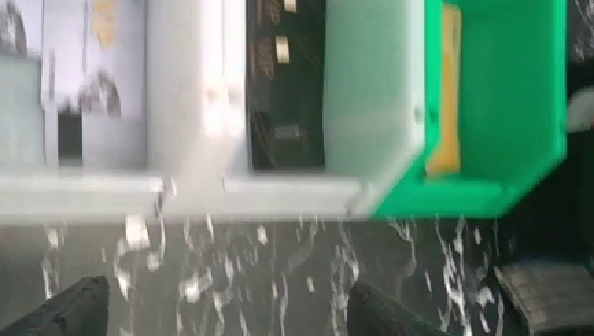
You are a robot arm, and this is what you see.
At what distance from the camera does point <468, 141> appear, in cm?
Maybe 45.1 cm.
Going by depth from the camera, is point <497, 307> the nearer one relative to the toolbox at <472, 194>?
no
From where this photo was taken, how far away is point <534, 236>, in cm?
Looks like 44.6 cm.
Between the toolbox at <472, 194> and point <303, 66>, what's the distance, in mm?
I get 140 mm.
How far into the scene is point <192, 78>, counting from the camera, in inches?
Point <192, 78> sits about 10.9 in away.
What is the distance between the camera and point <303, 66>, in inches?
The depth is 15.2 in.
